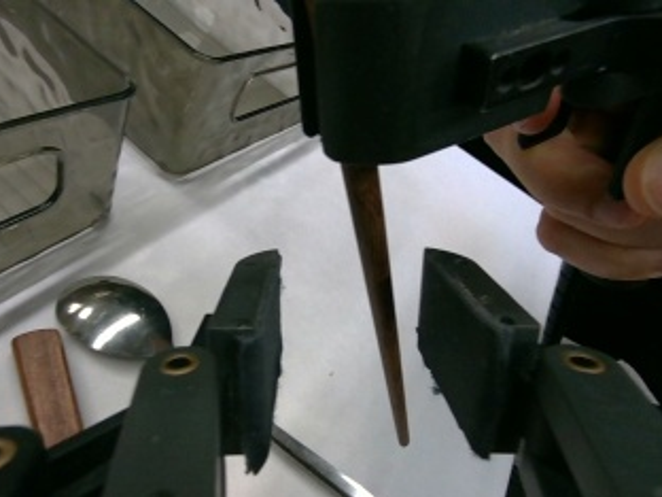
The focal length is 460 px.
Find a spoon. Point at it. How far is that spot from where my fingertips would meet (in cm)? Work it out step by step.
Where the fingertips would meet: pixel (353, 285), depth ~ 11.4 cm
Spoon: pixel (113, 317), depth ~ 19.7 cm
Forward = object depth - fingertip depth = 19.7 - 11.4 = 8.3 cm
Right of the fingertips ~ -9.6 cm
Down from the fingertips ~ 1.9 cm
Straight-line distance = sqrt(forward**2 + right**2 + down**2) = sqrt(8.3**2 + (-9.6)**2 + 1.9**2) = 12.8 cm
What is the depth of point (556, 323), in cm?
31.8
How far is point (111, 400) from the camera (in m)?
0.179
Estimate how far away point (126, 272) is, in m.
0.217
